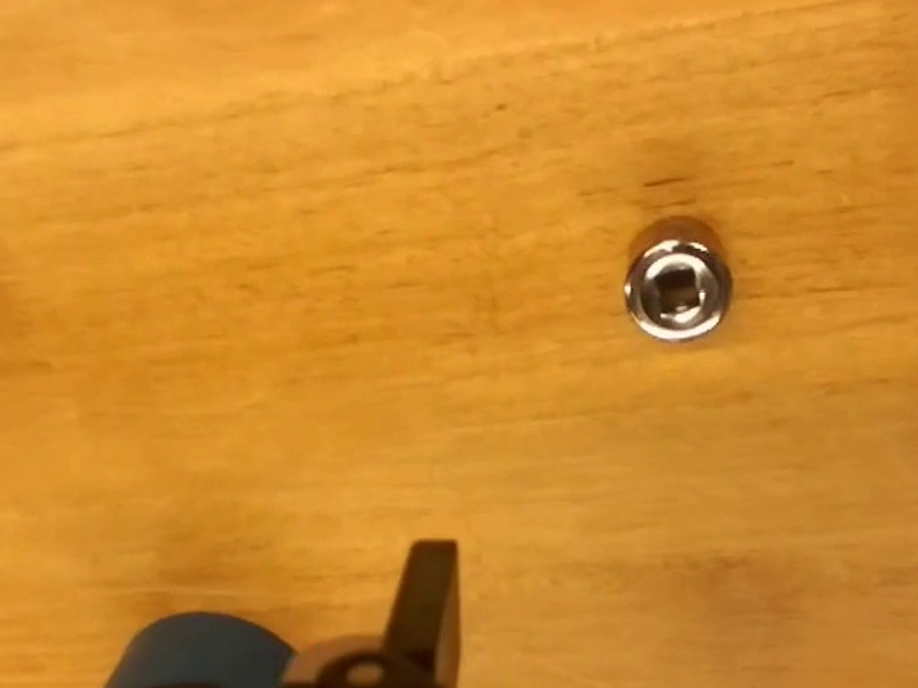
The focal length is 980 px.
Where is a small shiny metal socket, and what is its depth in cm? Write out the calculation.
Location: (676, 288)
Edge pixels: (661, 219), (691, 338)
Size in pixels = sqrt((691 - 661)**2 + (338 - 219)**2) = 123 px
Real size ~ 3.2 cm
Distance = focal length * real size / size in pixels = 980 * 3.2 / 123 = 25.5 cm
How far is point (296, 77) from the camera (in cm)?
26.2
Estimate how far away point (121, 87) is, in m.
0.27
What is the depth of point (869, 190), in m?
0.26
